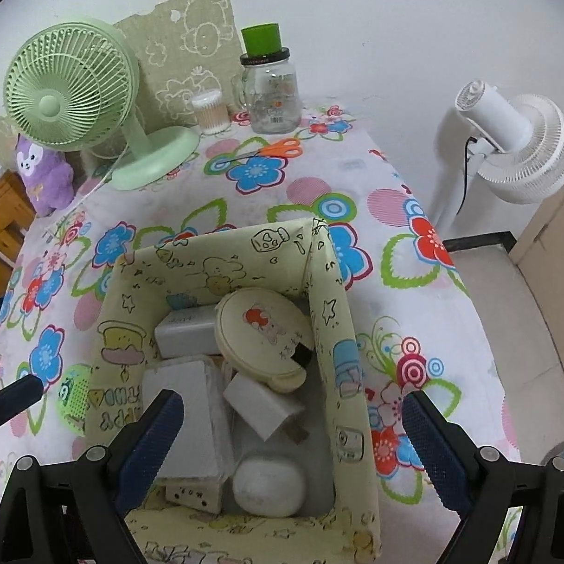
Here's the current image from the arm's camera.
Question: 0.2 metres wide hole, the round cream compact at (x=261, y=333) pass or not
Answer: Yes

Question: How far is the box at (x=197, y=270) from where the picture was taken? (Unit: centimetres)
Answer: 19.8 centimetres, roughly.

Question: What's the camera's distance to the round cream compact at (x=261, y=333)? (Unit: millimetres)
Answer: It's roughly 197 millimetres from the lens.

